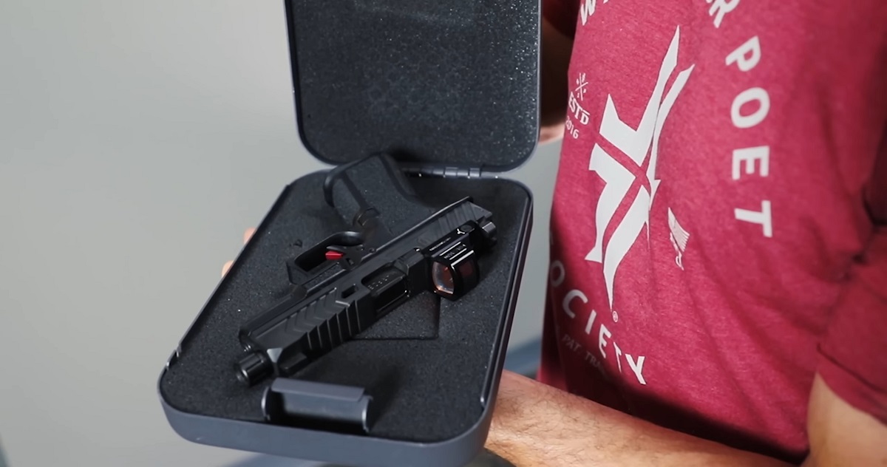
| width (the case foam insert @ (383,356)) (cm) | 17 |
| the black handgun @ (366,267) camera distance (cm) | 45 |
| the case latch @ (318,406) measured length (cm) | 5 |
